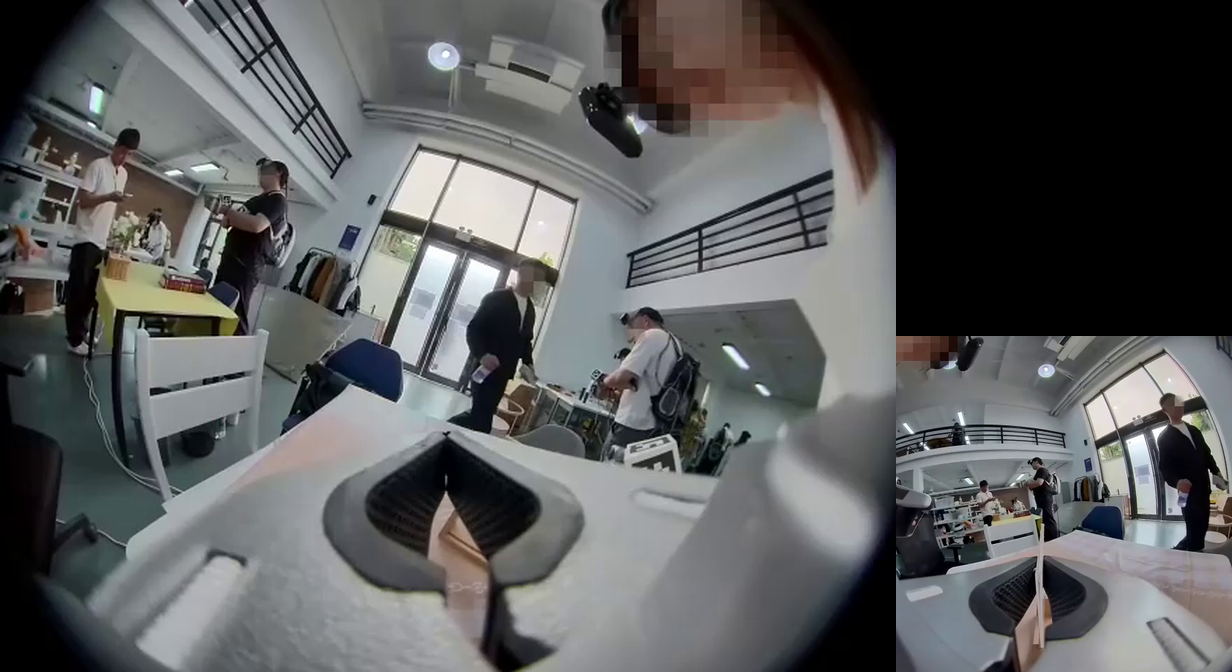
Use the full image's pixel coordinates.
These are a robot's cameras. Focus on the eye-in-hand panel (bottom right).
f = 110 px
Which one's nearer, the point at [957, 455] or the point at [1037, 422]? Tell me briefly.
The point at [957, 455], it seems.
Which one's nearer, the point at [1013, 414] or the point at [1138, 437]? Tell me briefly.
The point at [1138, 437], it seems.
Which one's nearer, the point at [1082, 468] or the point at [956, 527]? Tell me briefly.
The point at [956, 527], it seems.
